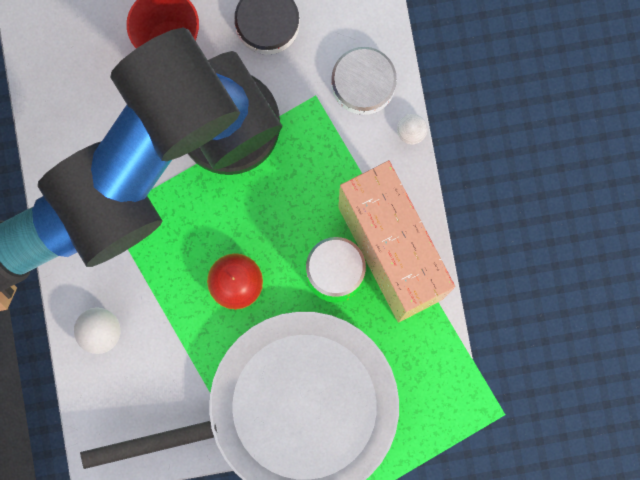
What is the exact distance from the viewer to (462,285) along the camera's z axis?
3039mm

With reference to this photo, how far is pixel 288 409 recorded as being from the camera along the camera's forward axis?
2.132 meters

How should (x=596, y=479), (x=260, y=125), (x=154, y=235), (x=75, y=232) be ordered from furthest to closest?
(x=596, y=479) → (x=154, y=235) → (x=260, y=125) → (x=75, y=232)

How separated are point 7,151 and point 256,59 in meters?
1.012

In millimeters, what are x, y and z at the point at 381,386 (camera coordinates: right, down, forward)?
(79, 187, 2120)

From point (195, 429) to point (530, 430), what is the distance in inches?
42.34

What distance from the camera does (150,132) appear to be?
1818mm

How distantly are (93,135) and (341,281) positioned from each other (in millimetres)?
398

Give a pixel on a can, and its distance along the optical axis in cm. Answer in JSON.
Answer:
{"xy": [335, 269], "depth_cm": 204.5}

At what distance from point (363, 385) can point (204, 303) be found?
0.232 m

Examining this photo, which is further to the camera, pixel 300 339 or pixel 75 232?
pixel 300 339

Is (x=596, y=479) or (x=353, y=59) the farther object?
(x=596, y=479)

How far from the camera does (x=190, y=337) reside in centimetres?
214.6

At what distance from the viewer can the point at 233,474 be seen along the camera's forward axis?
3.002 meters

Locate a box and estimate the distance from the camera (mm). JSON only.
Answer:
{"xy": [394, 241], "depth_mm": 1949}

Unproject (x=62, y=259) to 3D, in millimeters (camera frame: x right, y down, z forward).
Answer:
(-336, 25, 2159)

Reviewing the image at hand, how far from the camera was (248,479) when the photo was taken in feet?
6.839

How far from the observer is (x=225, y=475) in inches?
118.19

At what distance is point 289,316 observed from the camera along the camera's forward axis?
210.6 cm
